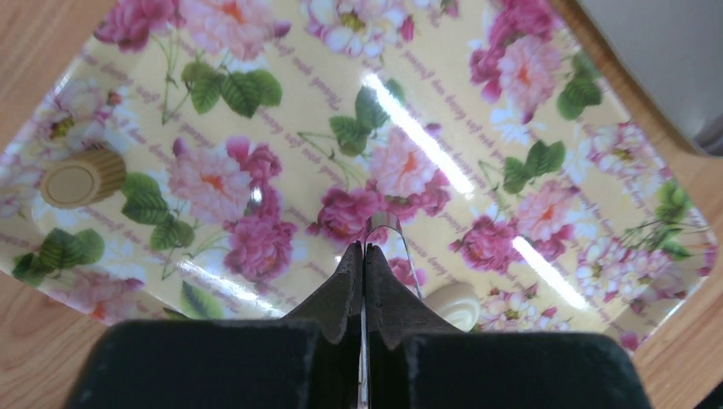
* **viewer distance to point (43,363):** 16 cm.
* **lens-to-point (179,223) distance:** 15 cm.
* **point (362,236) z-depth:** 17 cm.
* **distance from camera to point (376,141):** 16 cm.
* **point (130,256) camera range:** 16 cm.
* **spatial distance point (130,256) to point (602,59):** 23 cm.
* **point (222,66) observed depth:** 14 cm.
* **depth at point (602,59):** 17 cm.
